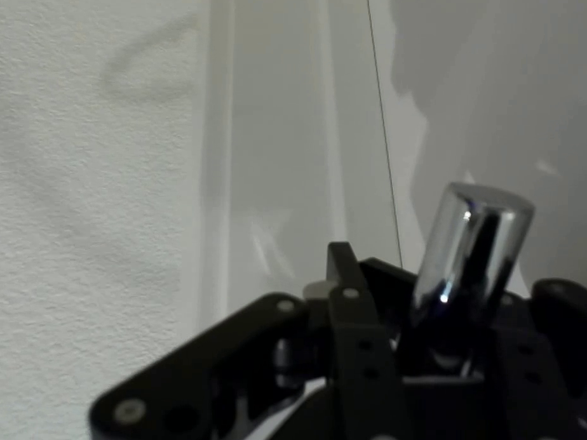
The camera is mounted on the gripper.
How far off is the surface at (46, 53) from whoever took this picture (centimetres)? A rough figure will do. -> 37 cm
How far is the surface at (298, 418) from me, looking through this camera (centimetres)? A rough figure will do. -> 9 cm
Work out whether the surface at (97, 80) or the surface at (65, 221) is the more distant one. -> the surface at (97, 80)
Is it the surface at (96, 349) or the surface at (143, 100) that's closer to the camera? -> the surface at (96, 349)
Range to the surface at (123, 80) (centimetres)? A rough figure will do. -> 38 cm
